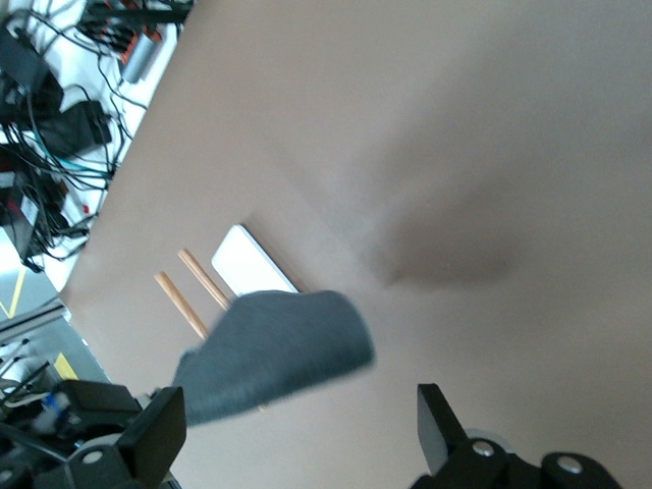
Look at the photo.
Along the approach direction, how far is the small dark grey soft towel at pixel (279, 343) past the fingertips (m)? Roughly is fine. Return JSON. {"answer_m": 0.10}
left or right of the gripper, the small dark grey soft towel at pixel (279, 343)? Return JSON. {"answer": "left"}
